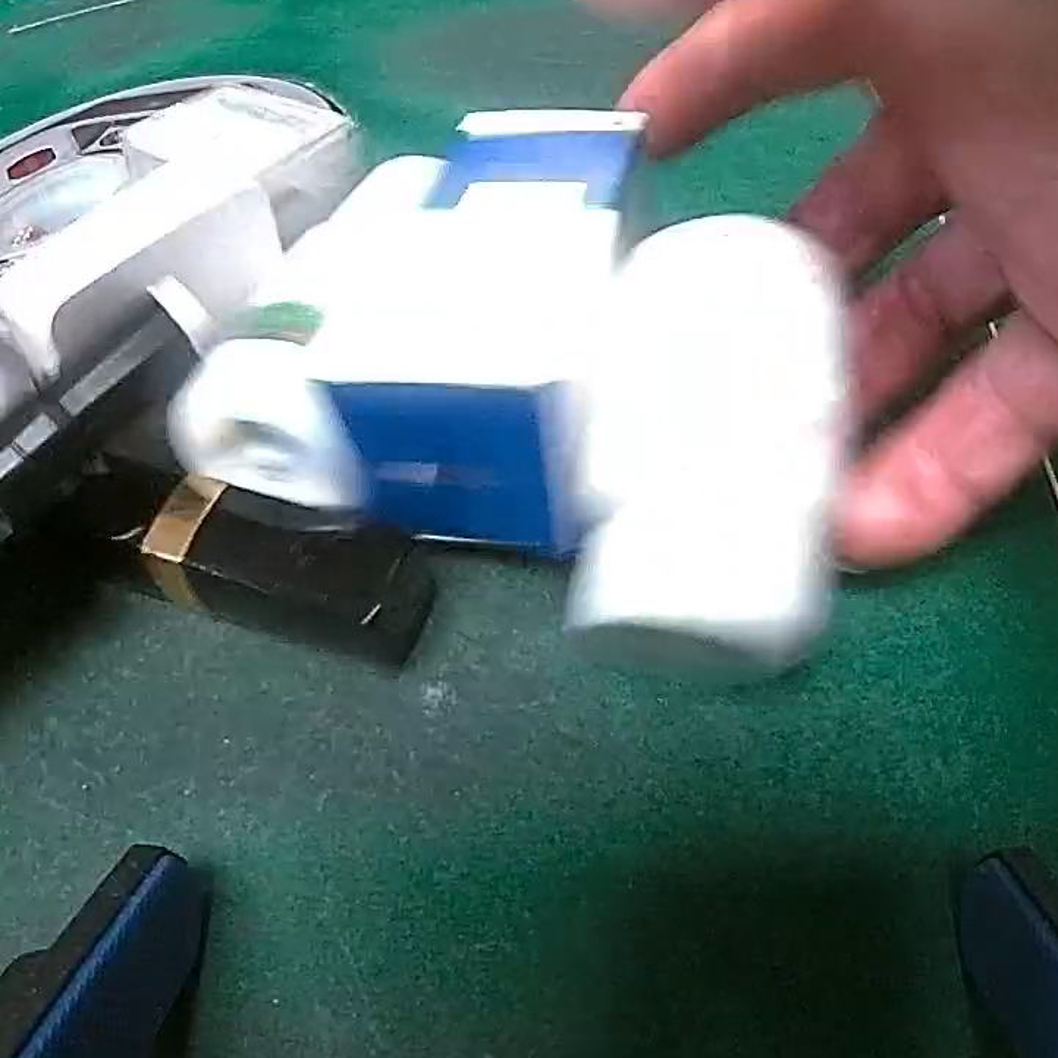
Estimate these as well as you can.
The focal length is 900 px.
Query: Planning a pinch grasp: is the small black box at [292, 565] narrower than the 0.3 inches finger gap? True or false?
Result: False.
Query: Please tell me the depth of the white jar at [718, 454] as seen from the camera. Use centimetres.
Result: 11.5 centimetres.
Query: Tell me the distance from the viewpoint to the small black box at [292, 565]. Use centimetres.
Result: 12.6 centimetres.
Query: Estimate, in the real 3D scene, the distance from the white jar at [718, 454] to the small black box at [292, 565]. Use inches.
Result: 2.4 inches.
